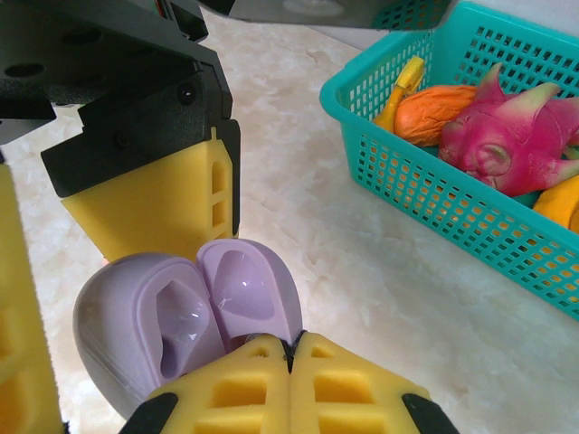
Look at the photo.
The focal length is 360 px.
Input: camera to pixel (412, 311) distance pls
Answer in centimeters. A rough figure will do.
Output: 30 cm
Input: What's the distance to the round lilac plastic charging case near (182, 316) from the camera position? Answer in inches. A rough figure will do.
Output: 3 in
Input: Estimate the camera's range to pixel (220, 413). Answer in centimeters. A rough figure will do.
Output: 6 cm
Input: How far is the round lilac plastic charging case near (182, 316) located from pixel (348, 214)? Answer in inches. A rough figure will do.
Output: 11 in
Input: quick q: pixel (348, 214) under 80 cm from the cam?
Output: yes
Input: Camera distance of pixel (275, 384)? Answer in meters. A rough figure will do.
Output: 0.07 m
